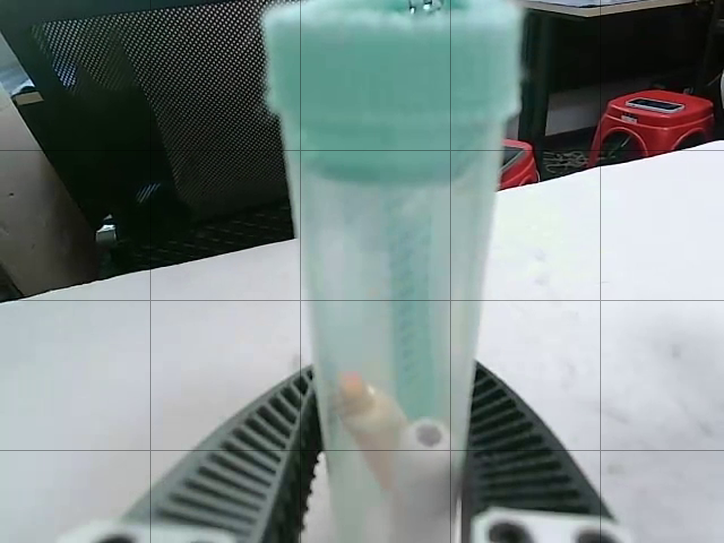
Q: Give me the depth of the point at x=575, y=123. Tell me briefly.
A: About 88.3 in.
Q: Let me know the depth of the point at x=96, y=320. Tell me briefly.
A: Close to 15.7 in.
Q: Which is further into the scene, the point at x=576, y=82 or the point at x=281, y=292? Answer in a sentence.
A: The point at x=576, y=82 is the farther one.
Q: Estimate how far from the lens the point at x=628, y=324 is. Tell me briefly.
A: Close to 13.7 in.
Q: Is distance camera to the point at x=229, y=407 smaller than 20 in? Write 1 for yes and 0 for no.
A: 1
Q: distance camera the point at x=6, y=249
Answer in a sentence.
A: The point at x=6, y=249 sits about 40.1 in away.
